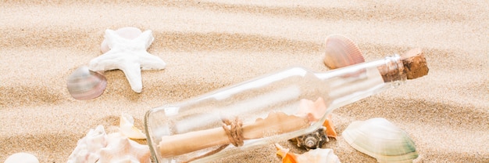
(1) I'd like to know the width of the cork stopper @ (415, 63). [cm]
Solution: About 2.3cm, judging by the image.
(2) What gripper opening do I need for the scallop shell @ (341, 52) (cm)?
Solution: It's about 4.1cm across.
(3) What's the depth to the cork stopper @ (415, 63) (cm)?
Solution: 59.9cm, roughly.
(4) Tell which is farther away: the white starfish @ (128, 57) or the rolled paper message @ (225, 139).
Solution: Probably the white starfish.
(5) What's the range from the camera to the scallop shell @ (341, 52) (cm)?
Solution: About 74.0cm from the camera.
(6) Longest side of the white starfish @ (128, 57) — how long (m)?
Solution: About 0.076m.
